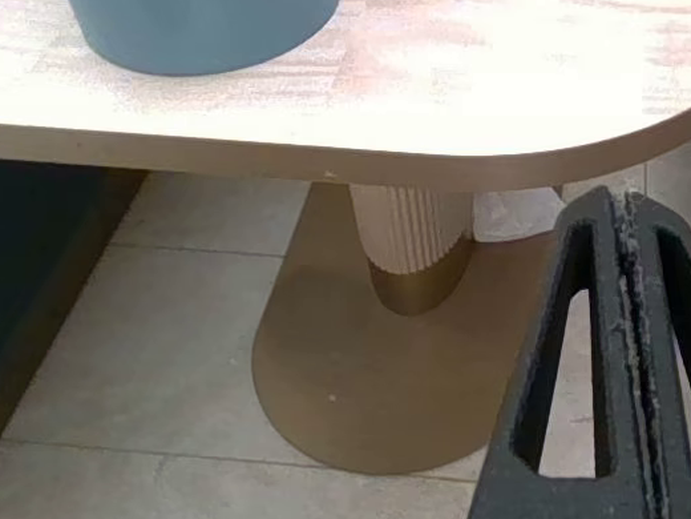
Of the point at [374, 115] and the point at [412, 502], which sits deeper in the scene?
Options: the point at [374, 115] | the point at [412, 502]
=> the point at [412, 502]
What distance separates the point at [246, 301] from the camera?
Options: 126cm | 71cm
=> 126cm
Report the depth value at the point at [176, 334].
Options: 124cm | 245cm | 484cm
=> 124cm
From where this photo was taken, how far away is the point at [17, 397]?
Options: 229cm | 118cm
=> 118cm
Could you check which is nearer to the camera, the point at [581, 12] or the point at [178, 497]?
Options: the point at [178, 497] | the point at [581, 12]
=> the point at [581, 12]
